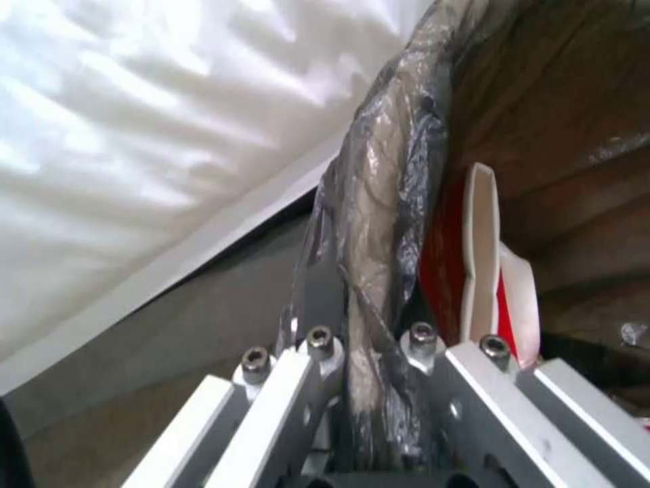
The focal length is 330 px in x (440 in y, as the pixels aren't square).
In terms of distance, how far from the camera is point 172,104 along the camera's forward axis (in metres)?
0.313

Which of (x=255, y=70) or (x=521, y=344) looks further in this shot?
(x=255, y=70)

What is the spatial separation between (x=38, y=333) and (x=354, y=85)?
40.7cm

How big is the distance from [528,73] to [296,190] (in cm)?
30.6

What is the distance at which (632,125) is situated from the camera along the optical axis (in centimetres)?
16.5

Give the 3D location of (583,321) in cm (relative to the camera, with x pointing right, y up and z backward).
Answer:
(17.8, -3.9, -22.1)

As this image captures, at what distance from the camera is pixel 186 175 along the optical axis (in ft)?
1.132

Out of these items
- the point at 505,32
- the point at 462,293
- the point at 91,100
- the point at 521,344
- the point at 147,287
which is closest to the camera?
the point at 505,32

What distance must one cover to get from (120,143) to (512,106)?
0.317 meters

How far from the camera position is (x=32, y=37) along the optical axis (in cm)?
25.4

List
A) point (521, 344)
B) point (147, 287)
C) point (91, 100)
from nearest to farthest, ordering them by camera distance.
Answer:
1. point (521, 344)
2. point (91, 100)
3. point (147, 287)

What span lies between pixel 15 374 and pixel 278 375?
42.7 centimetres

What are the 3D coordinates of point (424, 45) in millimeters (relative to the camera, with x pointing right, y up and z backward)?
(35, 52, -113)

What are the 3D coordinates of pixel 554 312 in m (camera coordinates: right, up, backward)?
(0.166, -0.036, -0.234)

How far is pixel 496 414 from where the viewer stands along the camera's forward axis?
0.069 metres

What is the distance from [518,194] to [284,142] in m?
0.258

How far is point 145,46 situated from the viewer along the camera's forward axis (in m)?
0.288

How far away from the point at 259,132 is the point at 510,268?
269 mm

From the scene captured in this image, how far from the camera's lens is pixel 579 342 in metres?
0.223

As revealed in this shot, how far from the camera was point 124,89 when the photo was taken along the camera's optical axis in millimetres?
292

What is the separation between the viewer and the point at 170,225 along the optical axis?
14.07 inches

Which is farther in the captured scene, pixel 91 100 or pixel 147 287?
pixel 147 287
